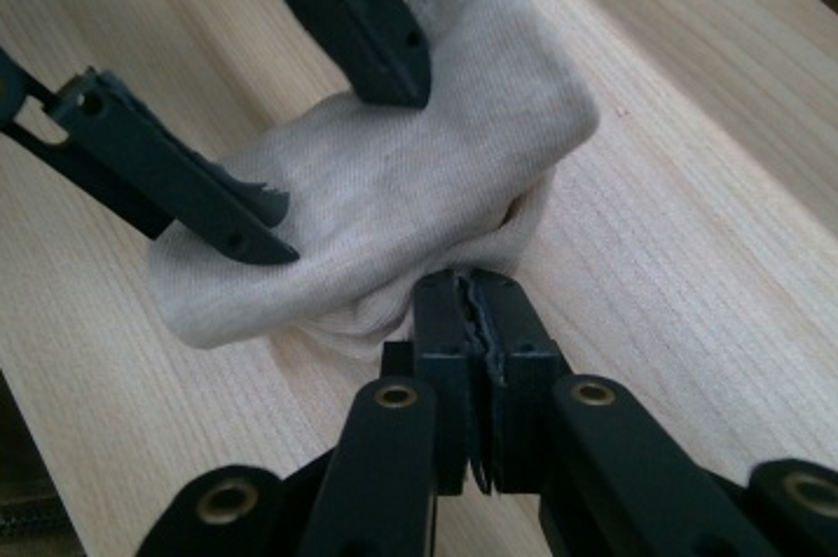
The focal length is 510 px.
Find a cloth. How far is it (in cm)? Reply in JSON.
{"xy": [417, 186], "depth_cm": 8.7}
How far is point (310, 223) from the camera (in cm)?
9.4
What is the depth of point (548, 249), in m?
0.119
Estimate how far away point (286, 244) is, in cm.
8.9
